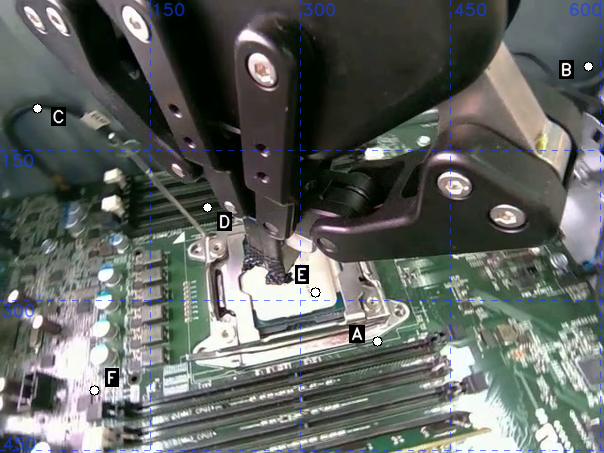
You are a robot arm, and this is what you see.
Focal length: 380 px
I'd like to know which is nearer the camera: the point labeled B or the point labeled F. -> the point labeled F
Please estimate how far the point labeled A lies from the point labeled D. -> 11.8 cm
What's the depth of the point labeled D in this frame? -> 21.5 cm
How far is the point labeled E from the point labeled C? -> 16.3 cm
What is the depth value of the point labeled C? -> 18.2 cm
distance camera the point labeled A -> 17.1 cm
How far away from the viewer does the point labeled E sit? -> 17.8 cm
